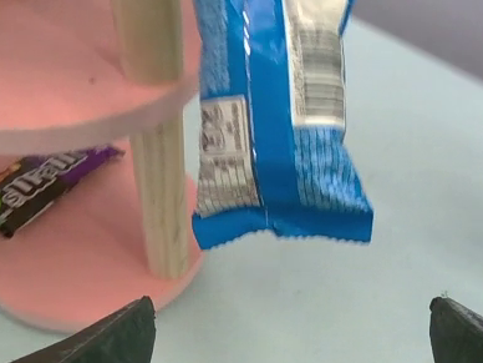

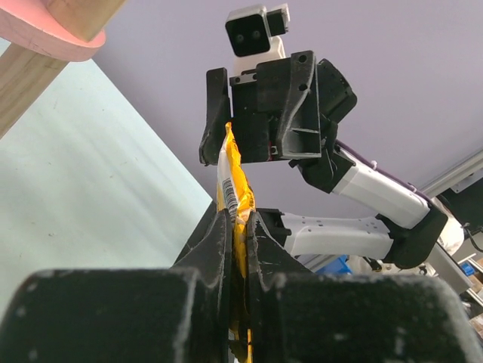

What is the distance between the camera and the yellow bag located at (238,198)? Approx. 0.144 meters
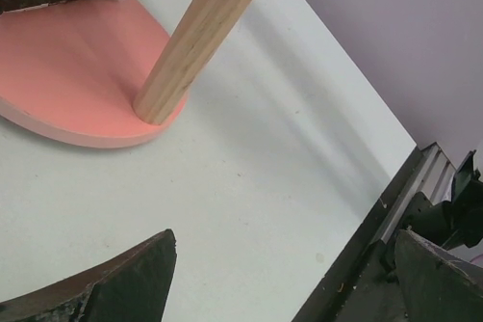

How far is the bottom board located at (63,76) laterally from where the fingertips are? Left 0.161 meters
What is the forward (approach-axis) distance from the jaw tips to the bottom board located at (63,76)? Approx. 0.159 meters
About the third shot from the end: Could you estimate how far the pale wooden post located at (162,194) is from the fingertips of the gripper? Approx. 0.171 meters
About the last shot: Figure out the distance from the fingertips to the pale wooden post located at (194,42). Approx. 0.163 meters
